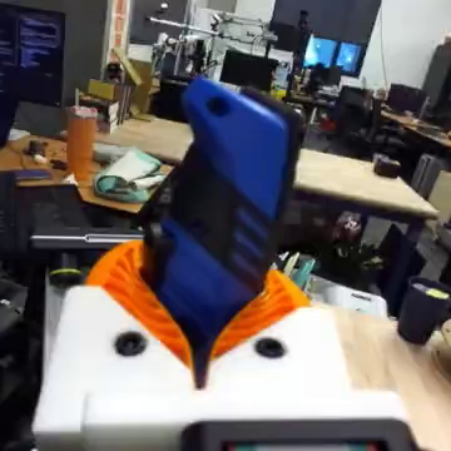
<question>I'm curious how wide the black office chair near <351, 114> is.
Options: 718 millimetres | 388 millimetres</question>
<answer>388 millimetres</answer>
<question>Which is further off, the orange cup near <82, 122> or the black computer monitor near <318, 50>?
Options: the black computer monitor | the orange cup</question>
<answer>the black computer monitor</answer>
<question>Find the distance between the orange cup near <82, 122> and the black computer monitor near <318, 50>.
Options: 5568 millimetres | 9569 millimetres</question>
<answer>5568 millimetres</answer>
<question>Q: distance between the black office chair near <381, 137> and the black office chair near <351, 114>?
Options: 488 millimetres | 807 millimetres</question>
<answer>488 millimetres</answer>
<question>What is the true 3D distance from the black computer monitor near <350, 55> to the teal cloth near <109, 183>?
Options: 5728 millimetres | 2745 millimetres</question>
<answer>5728 millimetres</answer>
